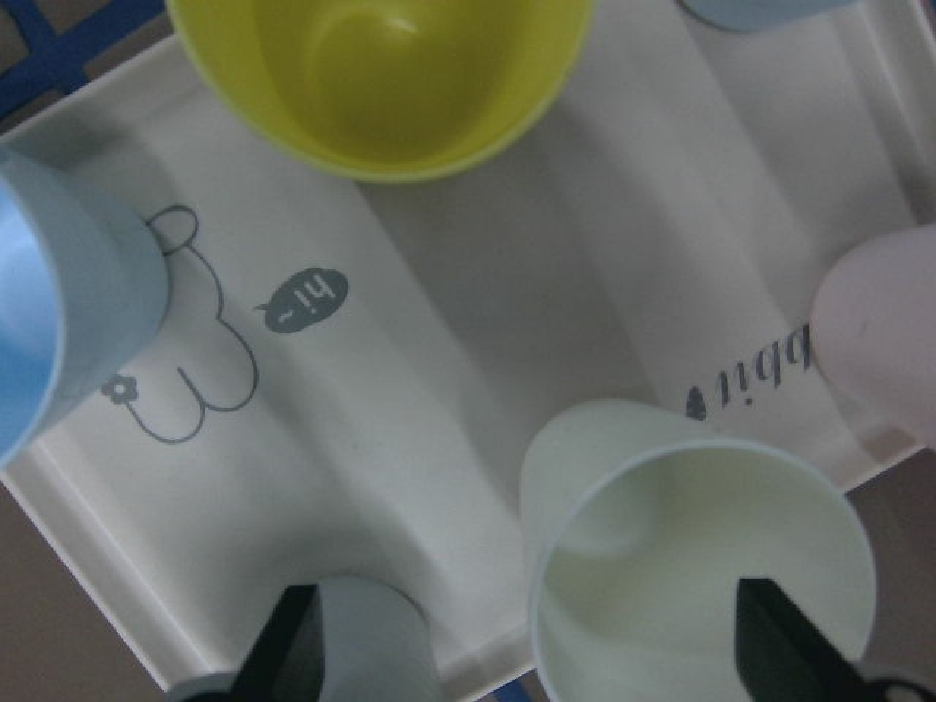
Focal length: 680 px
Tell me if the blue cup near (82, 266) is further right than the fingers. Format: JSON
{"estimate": false}
